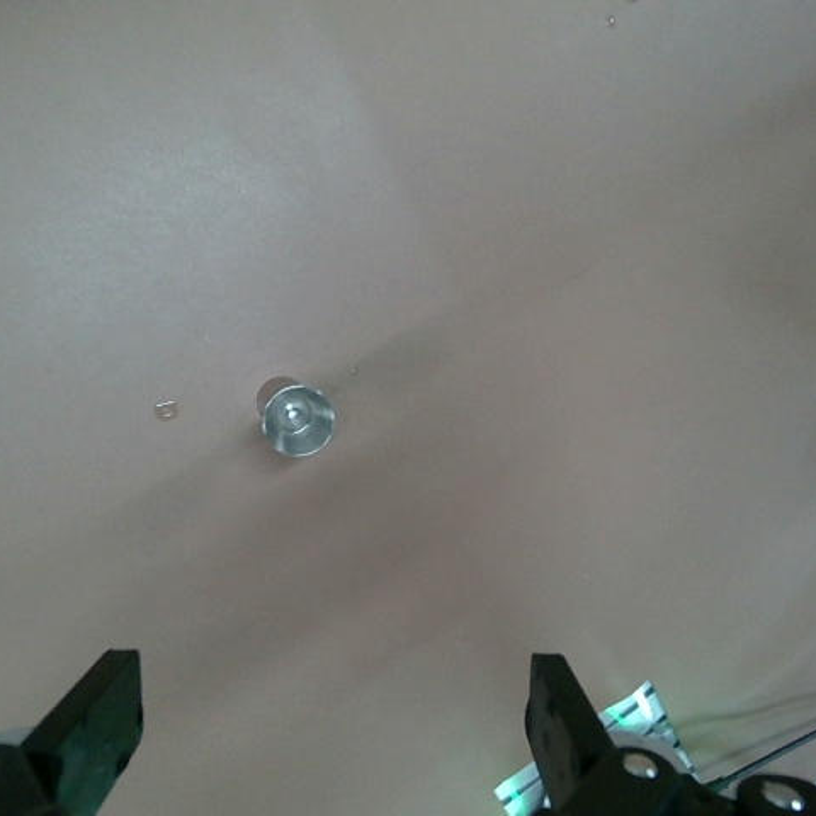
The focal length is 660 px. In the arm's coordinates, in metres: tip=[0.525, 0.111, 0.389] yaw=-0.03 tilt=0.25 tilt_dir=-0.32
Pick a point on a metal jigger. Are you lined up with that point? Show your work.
Metal jigger: pixel (300, 417)
Where the gripper would land: (254, 418)
Offset right in the image ≈ 0.026 m
Offset up in the image ≈ 0.017 m
Image right, in the arm's axes = (cos(yaw), sin(yaw)) = (cos(-0.03), sin(-0.03)) = (1.000, -0.030)
Image up, in the arm's axes = (-sin(yaw), cos(yaw)) = (0.030, 1.000)
Move = offset right * image right + offset up * image up = 0.026 * (1.000, -0.030) + 0.017 * (0.030, 1.000) = (0.027, 0.016) m
Goal = tip + move = (0.525, 0.111) + (0.027, 0.016) = (0.552, 0.127) m
Distance to move = sqrt(0.027^2 + 0.016^2) = 0.031 m
Lined up (within 0.02 m)? 0.031 >= 0.02, so no
